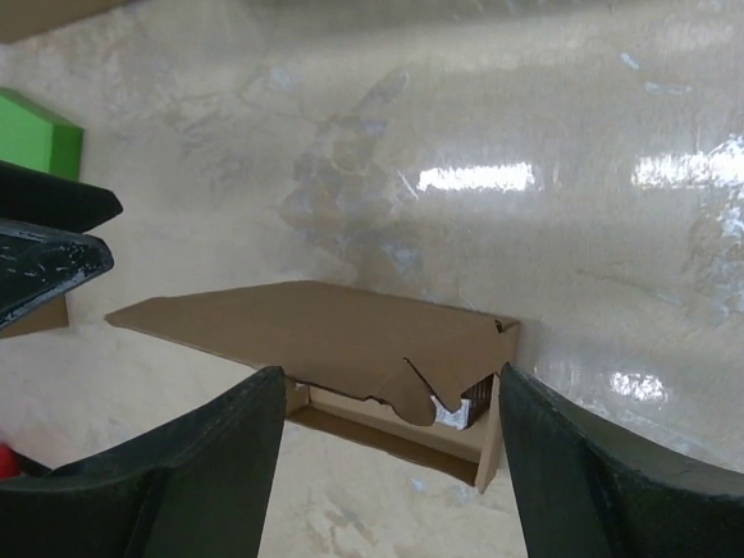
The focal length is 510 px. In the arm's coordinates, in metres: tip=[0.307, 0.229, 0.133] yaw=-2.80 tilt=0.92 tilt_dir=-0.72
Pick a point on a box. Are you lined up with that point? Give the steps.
Box: at (365, 357)
Going straight down, the gripper lands at: (405, 370)
Error right in the picture ~ -0.016 m
Error up in the picture ~ 0.002 m
Picture right, in the arm's axes = (cos(yaw), sin(yaw)) = (cos(-2.80), sin(-2.80)) = (-0.942, -0.335)
Picture up, in the arm's axes = (-sin(yaw), cos(yaw)) = (0.335, -0.942)
Move = error right * picture right + error up * picture up = -0.016 * (-0.942, -0.335) + 0.002 * (0.335, -0.942) = (0.016, 0.003) m
New position = tip + move = (0.307, 0.229) + (0.016, 0.003) = (0.323, 0.232) m
Length of the move = sqrt(0.016**2 + 0.003**2) = 0.016 m
Lined up (within 0.02 m)? 0.016 < 0.02, so yes
